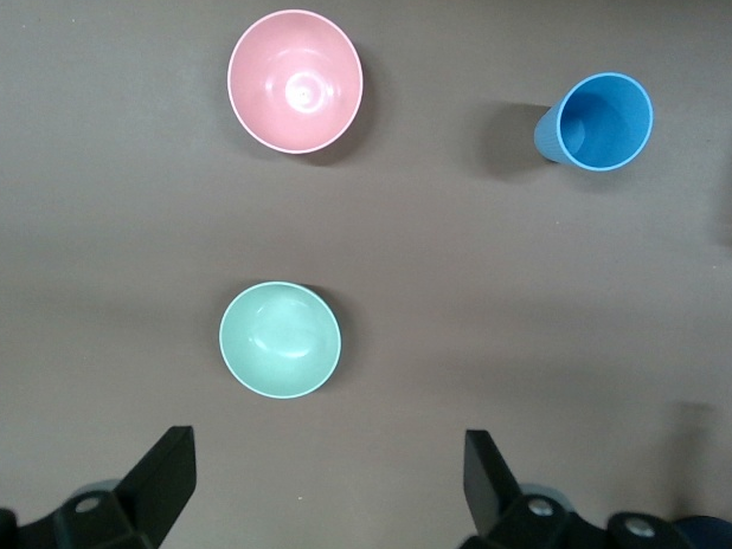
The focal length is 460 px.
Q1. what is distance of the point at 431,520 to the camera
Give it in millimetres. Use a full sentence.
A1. From the lens, the point at 431,520 is about 599 millimetres away.

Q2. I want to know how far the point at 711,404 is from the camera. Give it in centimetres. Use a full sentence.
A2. The camera sees the point at 711,404 at a depth of 55.4 centimetres.

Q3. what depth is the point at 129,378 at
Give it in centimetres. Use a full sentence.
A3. The distance from the camera to the point at 129,378 is 58.2 centimetres.

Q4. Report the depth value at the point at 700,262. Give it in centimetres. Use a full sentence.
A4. Measured from the camera, the point at 700,262 is 52.4 centimetres away.

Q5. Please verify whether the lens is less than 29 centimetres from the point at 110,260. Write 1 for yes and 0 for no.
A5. 0

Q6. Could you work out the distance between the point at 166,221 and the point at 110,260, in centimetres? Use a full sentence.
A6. From the point at 166,221 to the point at 110,260 it is 8.8 centimetres.

